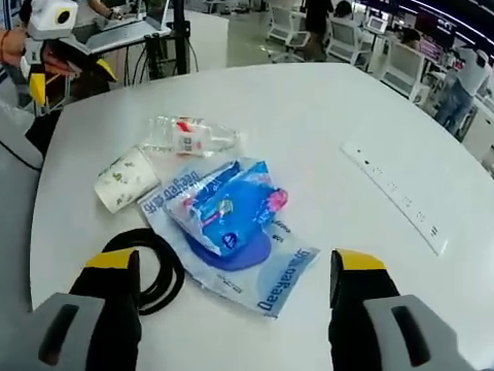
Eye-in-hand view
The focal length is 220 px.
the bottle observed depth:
32.7 centimeters
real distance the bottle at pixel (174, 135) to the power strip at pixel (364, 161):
35.2 centimeters
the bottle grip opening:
5.6 centimeters
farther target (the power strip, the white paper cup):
the power strip
